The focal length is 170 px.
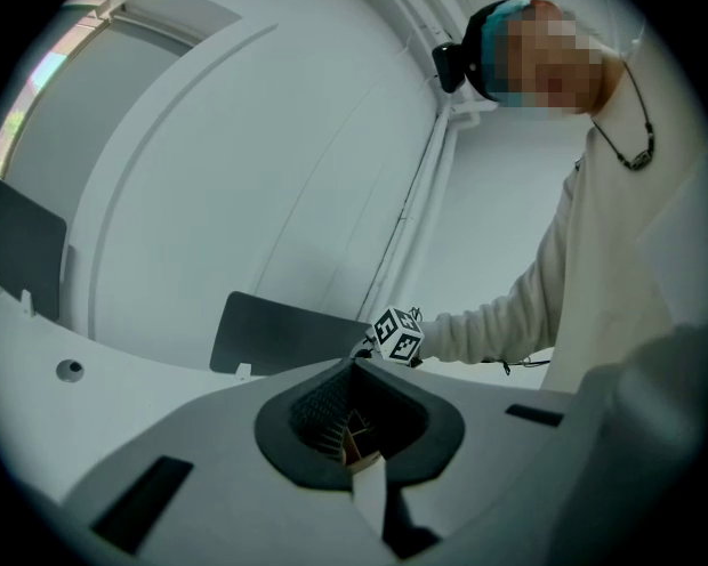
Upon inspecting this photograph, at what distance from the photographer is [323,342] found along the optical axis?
0.58 m

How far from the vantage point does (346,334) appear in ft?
2.13

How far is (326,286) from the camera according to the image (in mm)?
683

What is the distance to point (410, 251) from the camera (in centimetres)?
98.8

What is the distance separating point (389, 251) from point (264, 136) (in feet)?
2.32

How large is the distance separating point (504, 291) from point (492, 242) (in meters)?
0.31

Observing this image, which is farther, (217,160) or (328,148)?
(328,148)

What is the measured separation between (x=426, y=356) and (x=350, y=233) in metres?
0.53

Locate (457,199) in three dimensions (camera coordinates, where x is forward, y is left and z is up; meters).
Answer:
(1.073, -0.757, 0.610)

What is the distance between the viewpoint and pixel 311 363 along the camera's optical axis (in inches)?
22.45

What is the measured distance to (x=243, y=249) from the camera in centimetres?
44.2

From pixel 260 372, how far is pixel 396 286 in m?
0.78

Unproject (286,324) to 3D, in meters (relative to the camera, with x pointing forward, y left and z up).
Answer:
(0.465, 0.193, -0.119)

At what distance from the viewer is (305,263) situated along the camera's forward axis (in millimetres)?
594

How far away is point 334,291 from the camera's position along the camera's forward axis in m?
0.72

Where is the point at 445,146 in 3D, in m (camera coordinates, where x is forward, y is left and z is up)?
(1.062, -0.742, 1.091)

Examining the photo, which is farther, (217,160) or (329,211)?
(329,211)

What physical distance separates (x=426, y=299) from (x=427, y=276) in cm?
15.1

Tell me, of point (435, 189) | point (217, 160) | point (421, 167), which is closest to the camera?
point (217, 160)

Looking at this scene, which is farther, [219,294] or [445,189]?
[445,189]

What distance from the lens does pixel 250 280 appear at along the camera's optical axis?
0.48 metres

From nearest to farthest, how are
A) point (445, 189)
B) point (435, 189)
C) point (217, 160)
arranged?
point (217, 160) < point (435, 189) < point (445, 189)

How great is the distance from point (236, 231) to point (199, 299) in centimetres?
22.2
